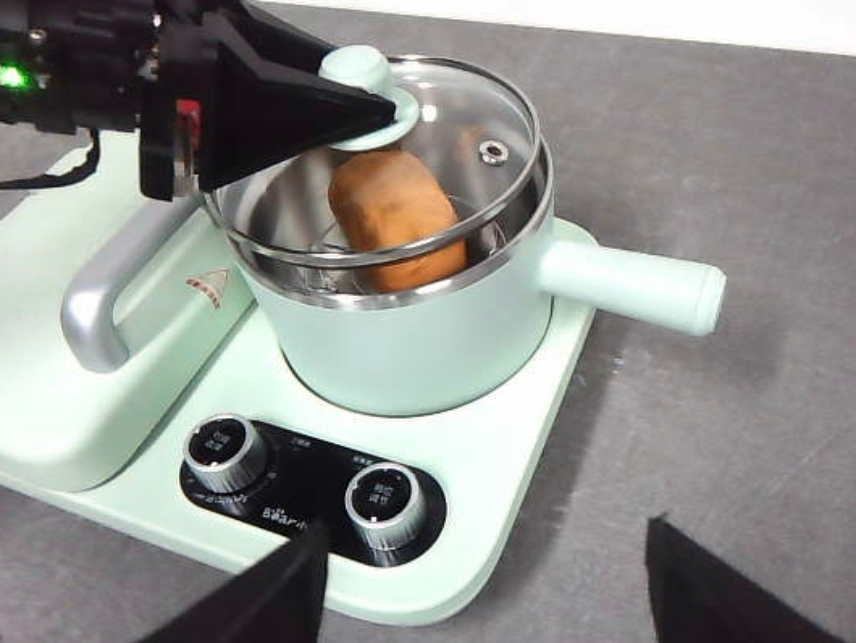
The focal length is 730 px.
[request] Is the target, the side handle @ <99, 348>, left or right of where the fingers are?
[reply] To bring the tool in line with the side handle @ <99, 348>, nudge it left.
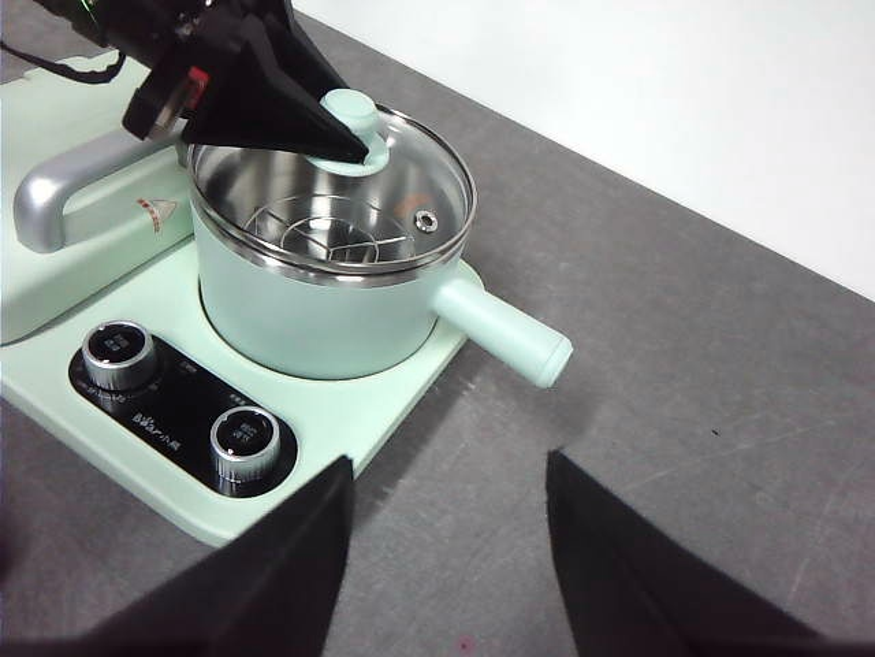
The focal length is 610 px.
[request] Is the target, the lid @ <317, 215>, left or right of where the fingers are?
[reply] To bring the tool in line with the lid @ <317, 215>, nudge it left.
